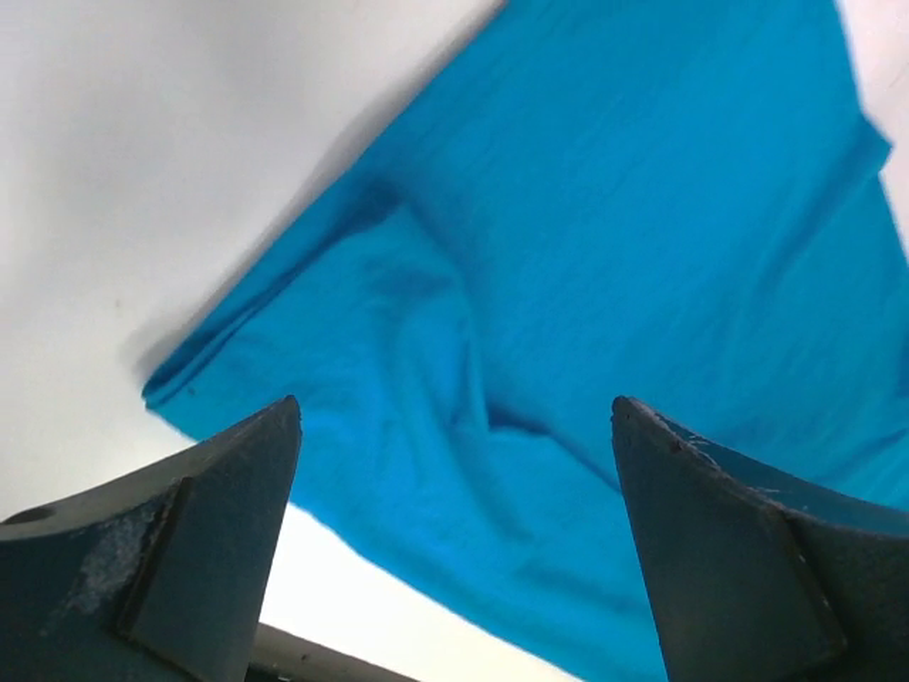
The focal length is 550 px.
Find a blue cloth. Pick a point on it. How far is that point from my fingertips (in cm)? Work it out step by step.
Where the fingertips would meet: at (448, 408), depth ≈ 14.9 cm
Blue cloth: at (627, 202), depth ≈ 24.3 cm
Ahead = object depth - fingertip depth = 24.3 - 14.9 = 9.4 cm
Right of the fingertips ≈ 7.8 cm
Down from the fingertips ≈ -8.0 cm
Distance = √(ahead² + right² + down²) = √(9.4² + 7.8² + (-8.0)²) = 14.6 cm
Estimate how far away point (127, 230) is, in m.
0.18
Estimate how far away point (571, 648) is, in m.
0.33
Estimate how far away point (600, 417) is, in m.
0.28
